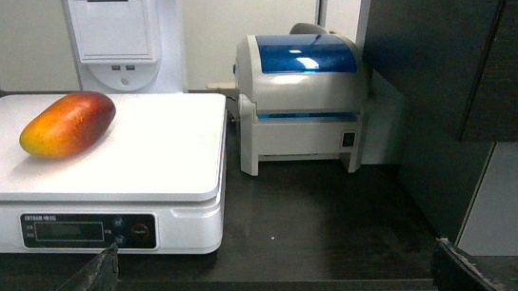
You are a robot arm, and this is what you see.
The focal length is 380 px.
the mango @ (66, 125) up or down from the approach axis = down
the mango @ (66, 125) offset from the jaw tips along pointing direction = 28.6 centimeters
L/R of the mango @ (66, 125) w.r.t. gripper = left
